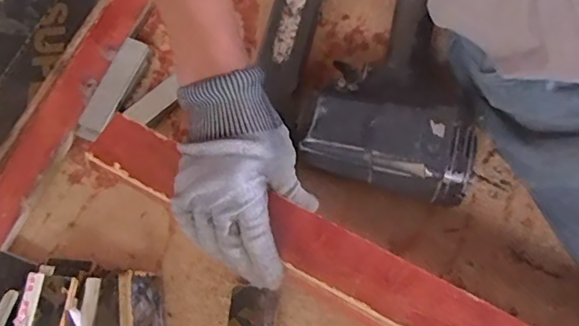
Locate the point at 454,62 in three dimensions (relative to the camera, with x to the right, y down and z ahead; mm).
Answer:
(157, -95, 495)

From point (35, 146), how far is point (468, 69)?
41.9cm

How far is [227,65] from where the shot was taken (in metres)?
0.391

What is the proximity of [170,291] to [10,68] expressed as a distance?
286 mm

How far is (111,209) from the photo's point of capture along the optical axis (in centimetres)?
50.1

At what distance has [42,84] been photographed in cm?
53.1

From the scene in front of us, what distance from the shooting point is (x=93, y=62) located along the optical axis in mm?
546

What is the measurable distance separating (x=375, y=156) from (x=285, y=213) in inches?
3.56

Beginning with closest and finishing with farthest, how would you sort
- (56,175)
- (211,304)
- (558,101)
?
(558,101) → (211,304) → (56,175)

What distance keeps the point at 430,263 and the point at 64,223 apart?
0.351 meters

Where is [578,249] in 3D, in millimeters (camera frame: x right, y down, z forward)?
(251, 75, 444)

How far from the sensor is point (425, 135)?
433mm

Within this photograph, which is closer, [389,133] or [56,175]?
[389,133]

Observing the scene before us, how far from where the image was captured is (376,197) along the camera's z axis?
0.497 m

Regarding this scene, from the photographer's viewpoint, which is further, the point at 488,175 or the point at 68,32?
the point at 68,32

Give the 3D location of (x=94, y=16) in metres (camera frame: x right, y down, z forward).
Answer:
(-0.208, -0.155, 0.560)

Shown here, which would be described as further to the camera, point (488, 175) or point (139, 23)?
point (139, 23)

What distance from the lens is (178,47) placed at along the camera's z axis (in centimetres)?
38.8

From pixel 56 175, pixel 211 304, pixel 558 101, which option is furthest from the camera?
pixel 56 175

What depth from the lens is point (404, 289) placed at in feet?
1.308

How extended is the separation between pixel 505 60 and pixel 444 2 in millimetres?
68

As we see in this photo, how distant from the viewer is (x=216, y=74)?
394 millimetres

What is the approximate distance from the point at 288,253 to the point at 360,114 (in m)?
0.135
